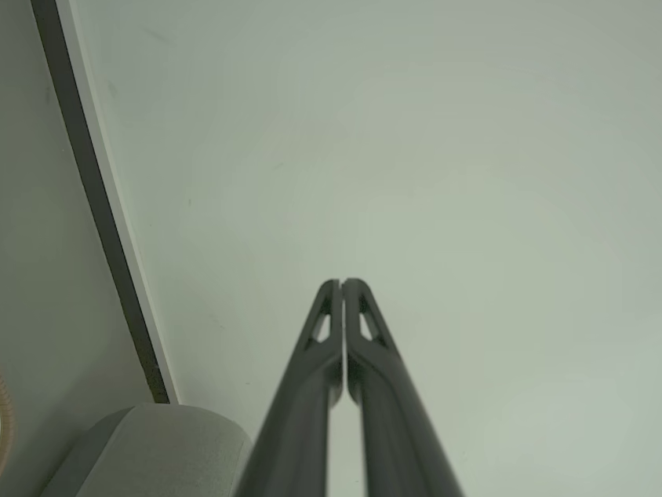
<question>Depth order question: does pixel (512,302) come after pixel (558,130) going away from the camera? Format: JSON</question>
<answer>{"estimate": true}</answer>
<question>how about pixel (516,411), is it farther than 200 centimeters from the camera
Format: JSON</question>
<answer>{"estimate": false}</answer>
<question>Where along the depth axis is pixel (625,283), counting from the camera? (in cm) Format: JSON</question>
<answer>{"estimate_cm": 77.4}</answer>
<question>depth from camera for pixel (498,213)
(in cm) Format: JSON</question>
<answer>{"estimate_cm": 71.9}</answer>
